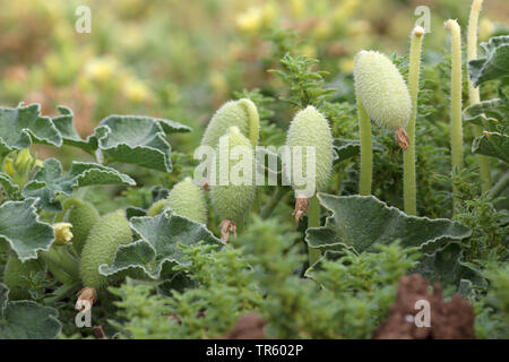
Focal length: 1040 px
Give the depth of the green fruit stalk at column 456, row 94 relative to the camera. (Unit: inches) 19 inches
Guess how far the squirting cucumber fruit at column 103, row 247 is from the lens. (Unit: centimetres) 46 centimetres
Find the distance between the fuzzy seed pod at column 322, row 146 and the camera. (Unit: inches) 18 inches
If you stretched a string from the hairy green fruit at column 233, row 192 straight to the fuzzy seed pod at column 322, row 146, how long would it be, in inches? 2 inches
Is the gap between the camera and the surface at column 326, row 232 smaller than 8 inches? no
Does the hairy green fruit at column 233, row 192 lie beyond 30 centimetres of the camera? yes
